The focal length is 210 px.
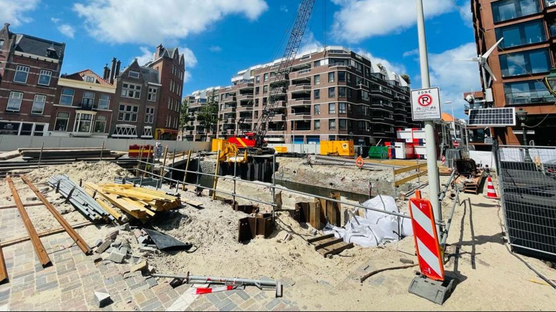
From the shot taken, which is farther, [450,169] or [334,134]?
[334,134]

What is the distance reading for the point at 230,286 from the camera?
3432 millimetres

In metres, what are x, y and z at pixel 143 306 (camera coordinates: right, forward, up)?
(-1.89, 2.99, -2.12)

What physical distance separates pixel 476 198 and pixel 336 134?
31.4 m

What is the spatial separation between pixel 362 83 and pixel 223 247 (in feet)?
157

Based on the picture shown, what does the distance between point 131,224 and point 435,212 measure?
7843 millimetres

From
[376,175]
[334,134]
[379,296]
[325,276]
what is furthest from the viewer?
[334,134]

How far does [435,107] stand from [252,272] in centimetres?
520

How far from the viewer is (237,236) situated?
240 inches

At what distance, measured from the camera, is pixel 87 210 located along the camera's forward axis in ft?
21.9

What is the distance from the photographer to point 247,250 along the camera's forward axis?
208 inches

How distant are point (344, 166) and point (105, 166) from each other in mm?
22310

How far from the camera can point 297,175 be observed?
88.0 ft

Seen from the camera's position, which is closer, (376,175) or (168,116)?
(376,175)

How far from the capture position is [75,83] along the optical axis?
1266 inches

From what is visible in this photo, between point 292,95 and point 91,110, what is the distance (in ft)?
119

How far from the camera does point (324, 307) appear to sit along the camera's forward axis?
9.32 ft

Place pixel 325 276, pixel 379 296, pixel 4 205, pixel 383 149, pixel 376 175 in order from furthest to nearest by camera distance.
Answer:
pixel 383 149 → pixel 376 175 → pixel 4 205 → pixel 325 276 → pixel 379 296

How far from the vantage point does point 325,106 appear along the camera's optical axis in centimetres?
4259

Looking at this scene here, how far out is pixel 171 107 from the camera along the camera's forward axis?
44.4 metres

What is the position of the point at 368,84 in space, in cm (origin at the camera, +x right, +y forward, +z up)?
(2042, 4762, 1601)

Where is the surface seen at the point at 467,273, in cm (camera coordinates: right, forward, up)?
(325, 364, -202)

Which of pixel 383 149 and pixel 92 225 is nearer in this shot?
pixel 92 225
